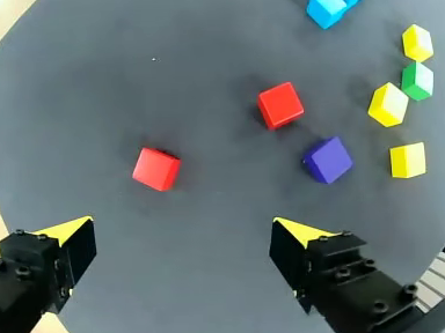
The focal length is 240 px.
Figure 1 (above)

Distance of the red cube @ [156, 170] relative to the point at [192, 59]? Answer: 12.0 centimeters
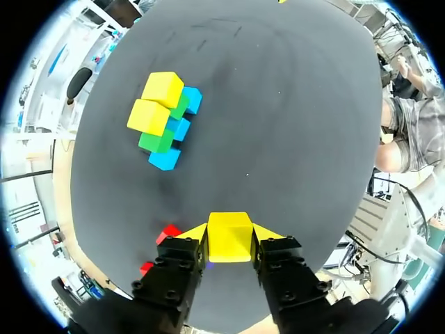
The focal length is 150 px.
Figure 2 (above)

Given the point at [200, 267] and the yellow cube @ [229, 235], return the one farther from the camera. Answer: the yellow cube @ [229, 235]
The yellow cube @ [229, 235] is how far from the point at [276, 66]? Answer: 23.9 centimeters
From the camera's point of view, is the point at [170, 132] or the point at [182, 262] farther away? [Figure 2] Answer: the point at [170, 132]
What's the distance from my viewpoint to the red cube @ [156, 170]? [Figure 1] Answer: 20.5 centimeters
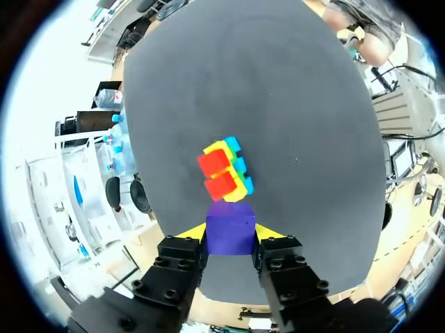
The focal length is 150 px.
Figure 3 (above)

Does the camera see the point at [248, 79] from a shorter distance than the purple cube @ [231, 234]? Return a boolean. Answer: false
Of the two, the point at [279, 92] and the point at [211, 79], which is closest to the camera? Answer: the point at [279, 92]
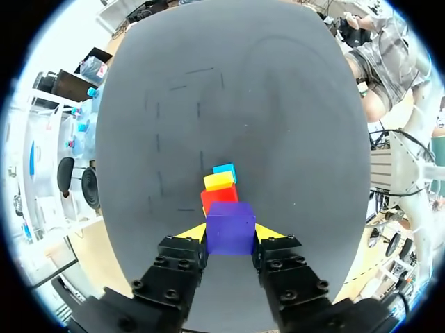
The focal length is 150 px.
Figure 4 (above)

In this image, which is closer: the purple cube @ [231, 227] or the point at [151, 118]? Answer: the purple cube @ [231, 227]
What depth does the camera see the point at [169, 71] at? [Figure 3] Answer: 32.1 centimeters
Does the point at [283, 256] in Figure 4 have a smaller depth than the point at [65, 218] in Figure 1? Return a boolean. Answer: true
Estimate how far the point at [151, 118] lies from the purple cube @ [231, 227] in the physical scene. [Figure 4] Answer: 25.9 centimeters
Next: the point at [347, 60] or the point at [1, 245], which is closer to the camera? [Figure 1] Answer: the point at [1, 245]
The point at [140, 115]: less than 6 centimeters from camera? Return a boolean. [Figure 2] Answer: false
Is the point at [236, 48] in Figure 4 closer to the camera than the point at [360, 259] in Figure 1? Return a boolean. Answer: false
